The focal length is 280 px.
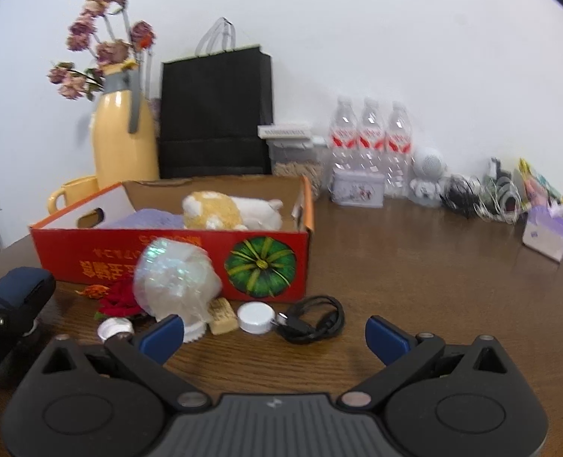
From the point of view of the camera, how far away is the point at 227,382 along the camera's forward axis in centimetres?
16.1

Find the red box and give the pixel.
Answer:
(187,236)

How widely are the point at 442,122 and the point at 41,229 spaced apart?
0.79 meters

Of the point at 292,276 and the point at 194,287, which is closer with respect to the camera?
the point at 194,287

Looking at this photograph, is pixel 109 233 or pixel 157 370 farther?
pixel 109 233

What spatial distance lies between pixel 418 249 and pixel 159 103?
61.9 cm

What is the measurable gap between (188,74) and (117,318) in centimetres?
55.1

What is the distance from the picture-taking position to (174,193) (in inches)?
17.67

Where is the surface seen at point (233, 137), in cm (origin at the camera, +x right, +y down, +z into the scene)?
(-9.9, -19.3, 56.3)

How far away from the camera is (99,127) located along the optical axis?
0.45 meters

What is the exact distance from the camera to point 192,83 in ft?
1.78

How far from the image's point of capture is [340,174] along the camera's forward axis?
0.53 m

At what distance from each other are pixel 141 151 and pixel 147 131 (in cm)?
4.5

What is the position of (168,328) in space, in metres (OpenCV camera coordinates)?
(-0.048, 0.042, 0.107)

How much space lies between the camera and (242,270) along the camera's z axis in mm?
232

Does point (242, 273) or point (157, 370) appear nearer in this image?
point (157, 370)

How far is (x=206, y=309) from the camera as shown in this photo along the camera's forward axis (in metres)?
0.19

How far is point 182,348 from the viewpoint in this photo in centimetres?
18.7
